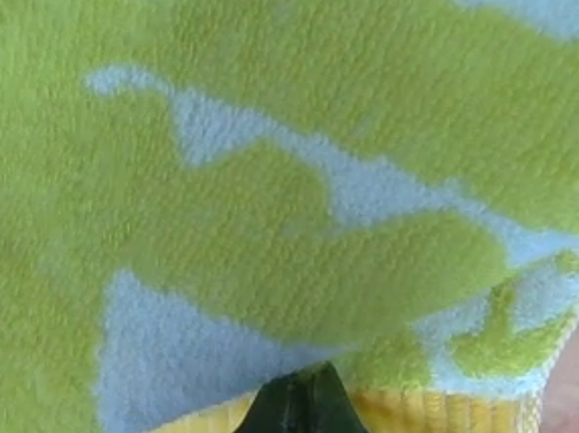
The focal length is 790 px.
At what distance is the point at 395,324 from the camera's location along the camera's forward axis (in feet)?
0.404

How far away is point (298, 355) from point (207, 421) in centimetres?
2.8

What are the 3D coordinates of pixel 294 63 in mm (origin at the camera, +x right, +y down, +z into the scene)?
(1, -20, 105)

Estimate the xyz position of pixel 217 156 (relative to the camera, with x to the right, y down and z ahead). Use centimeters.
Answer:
(-1.0, -0.8, 11.3)

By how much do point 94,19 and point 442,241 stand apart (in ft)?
0.187

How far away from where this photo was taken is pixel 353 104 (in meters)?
0.107

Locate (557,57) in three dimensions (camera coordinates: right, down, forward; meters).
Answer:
(0.034, -0.020, 0.100)

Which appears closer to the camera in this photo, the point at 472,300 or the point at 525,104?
the point at 525,104

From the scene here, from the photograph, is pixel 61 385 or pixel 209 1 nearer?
pixel 209 1

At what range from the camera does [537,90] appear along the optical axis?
0.102 m

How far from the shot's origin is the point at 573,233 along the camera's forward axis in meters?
0.112

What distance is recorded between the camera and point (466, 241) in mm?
115

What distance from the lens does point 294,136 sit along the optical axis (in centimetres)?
11.0

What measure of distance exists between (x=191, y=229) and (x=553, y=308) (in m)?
0.059

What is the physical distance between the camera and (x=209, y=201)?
11.7cm

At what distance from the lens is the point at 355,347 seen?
0.420 feet

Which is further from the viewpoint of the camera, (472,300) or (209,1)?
(472,300)

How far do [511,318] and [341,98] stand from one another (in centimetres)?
4.7

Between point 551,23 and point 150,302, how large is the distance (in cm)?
7.2

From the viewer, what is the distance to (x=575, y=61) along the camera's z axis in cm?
10.0

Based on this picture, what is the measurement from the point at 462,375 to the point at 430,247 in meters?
0.030
